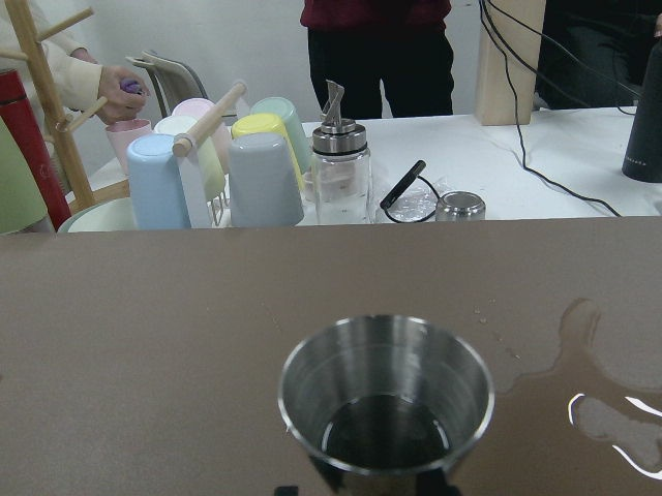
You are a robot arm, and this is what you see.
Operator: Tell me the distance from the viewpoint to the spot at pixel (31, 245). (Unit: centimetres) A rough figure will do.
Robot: 42 cm.
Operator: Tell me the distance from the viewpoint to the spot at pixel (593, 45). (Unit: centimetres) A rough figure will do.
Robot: 113 cm.
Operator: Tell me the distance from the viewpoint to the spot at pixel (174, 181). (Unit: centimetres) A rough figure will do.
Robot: 46 cm.
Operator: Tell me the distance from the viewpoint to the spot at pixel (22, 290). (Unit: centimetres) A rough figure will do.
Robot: 36 cm.
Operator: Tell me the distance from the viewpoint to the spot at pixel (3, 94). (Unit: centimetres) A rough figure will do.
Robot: 51 cm.
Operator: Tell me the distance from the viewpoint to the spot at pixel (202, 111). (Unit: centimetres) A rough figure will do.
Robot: 57 cm.
